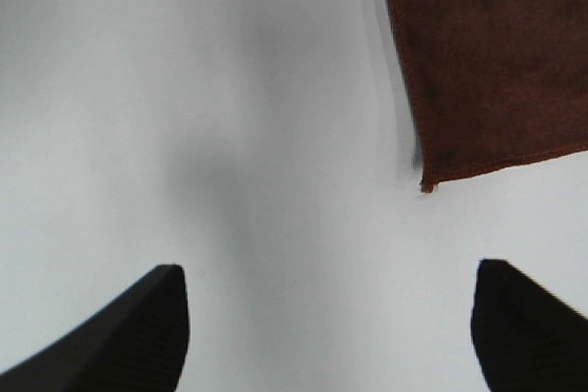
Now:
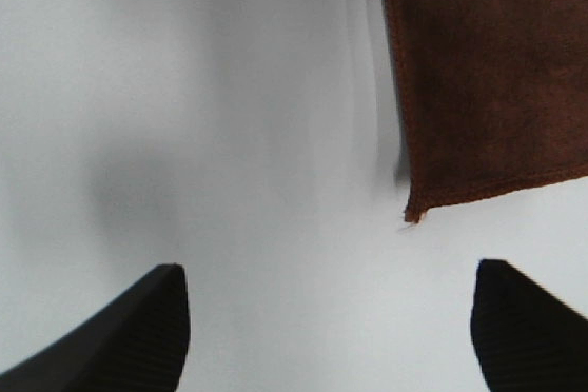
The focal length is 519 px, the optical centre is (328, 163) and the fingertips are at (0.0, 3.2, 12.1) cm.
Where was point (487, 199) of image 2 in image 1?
[485, 174]
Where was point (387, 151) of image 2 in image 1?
[405, 143]
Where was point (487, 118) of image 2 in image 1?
[479, 113]
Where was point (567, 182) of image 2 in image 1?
[550, 161]
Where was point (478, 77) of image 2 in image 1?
[468, 83]
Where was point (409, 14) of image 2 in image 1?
[412, 41]
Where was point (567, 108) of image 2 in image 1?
[541, 102]
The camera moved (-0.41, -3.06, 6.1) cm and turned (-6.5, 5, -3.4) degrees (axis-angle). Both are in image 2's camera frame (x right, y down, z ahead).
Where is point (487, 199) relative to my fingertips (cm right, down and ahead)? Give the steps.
In image 1: (485, 174)
Lens distortion: small
Corrected for the turn = (485, 174) rotated by (6.5, -5, 3.4) degrees = (438, 123)
Parallax in y = 123 − 199 = -76 px
Pixels from centre = 123 − 163 = -40 px
Depth = (focal length × move down − pixels from centre × move ahead) / parallax = (519 × (-3.06) − (-40) × 6.1) / (-76) = (-1588.14 − (-244)) / (-76) = -1344.14 / (-76) = 17.7 cm
Right of the camera = (x − centre x) × depth / focal length = (487 − 328) × 17.7 / 519 = 5.4 cm
Down from the camera = (y − centre y) × depth / focal length = (199 − 163) × 17.7 / 519 = 1.2 cm
Offset = (right, down, depth) − fingertips = (5.4, 1.2, 17.7) − (0.0, 3.2, 12.1) = (5.4, -2.0, 5.6) cm
Is that point where the fingertips would close? no
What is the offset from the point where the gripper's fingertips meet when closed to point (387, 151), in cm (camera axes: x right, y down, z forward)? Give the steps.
In image 1: (405, 143)
Lens distortion: small
Corrected for the turn = (405, 143) rotated by (6.5, -5, 3.4) degrees = (363, 87)
Parallax in y = 87 − 151 = -64 px
Pixels from centre = 87 − 163 = -76 px
Depth = (focal length × move down − pixels from centre × move ahead) / parallax = (519 × (-3.06) − (-76) × 6.1) / (-64) = (-1588.14 − (-463.6)) / (-64) = -1124.54 / (-64) = 17.6 cm
Right of the camera = (x − centre x) × depth / focal length = (387 − 328) × 17.6 / 519 = 2.0 cm
Down from the camera = (y − centre y) × depth / focal length = (151 − 163) × 17.6 / 519 = -0.4 cm
Offset = (right, down, depth) − fingertips = (2.0, -0.4, 17.6) − (0.0, 3.2, 12.1) = (2.0, -3.6, 5.5) cm
Is that point where the fingertips would close? no
